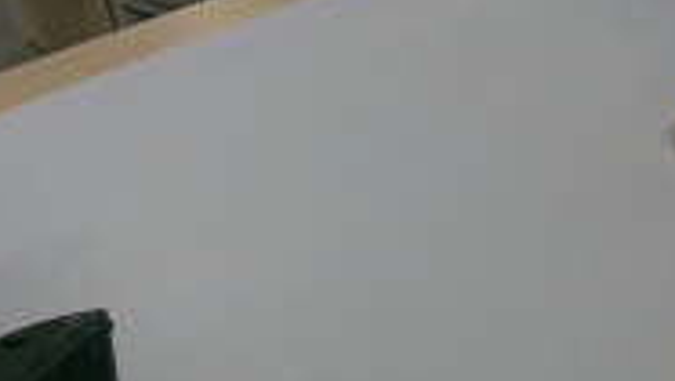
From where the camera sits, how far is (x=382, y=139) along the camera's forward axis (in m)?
0.38

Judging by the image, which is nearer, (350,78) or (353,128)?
(353,128)

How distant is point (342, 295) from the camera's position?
0.950 ft

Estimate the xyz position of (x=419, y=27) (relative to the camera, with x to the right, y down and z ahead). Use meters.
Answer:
(0.051, -0.097, 0.483)

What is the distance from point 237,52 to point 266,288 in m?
0.21

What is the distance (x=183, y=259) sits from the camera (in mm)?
317

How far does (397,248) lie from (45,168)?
0.18 m

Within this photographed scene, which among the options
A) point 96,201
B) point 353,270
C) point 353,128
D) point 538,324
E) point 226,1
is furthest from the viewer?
point 226,1

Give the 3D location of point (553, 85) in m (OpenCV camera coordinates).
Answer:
(0.113, -0.055, 0.409)

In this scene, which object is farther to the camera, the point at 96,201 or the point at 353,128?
the point at 353,128

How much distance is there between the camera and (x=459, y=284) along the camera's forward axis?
28.8 cm

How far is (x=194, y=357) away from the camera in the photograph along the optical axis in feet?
0.89

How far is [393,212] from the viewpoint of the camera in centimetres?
33.0

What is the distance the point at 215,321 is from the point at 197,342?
1.2 centimetres

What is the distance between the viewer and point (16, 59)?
216.8 centimetres

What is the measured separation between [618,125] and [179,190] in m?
0.21

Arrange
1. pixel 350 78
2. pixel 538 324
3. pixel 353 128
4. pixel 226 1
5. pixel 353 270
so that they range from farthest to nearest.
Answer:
pixel 226 1 → pixel 350 78 → pixel 353 128 → pixel 353 270 → pixel 538 324

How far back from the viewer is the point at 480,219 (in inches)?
12.63

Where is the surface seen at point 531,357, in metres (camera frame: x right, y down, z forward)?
(0.065, 0.056, 0.254)

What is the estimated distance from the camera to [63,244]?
0.33 m

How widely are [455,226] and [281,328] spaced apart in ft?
0.28

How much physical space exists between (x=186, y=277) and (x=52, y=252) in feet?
0.20

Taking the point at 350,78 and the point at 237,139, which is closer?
the point at 237,139
